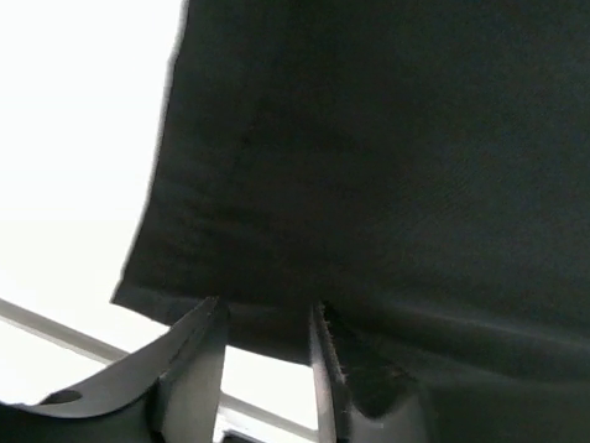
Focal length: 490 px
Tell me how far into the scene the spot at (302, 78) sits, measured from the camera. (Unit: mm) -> Depth: 115 millimeters.
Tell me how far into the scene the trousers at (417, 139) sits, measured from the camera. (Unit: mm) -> Depth: 119 millimeters.
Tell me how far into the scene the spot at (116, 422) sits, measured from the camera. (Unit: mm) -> Depth: 59 millimeters.
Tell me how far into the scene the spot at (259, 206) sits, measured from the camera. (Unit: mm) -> Depth: 141 millimeters.
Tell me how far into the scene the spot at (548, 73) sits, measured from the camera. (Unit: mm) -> Depth: 103 millimeters.
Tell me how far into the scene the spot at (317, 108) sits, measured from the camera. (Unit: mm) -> Depth: 119 millimeters.
